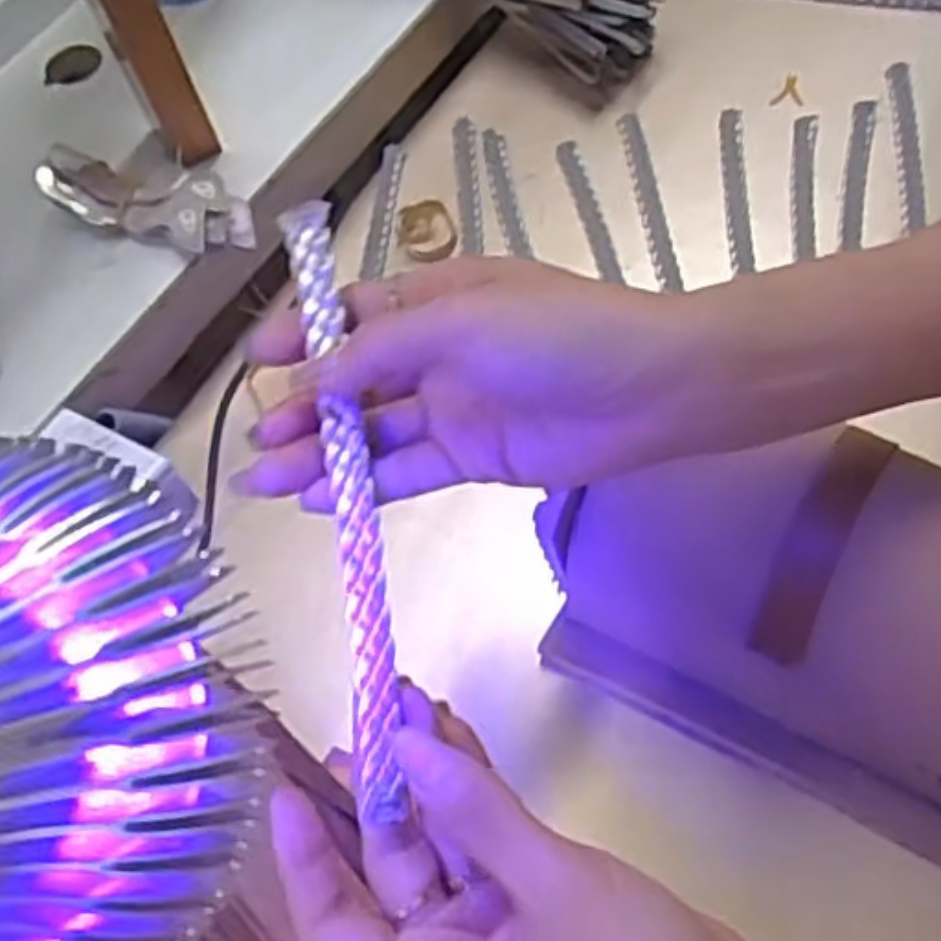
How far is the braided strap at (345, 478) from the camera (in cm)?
31.6
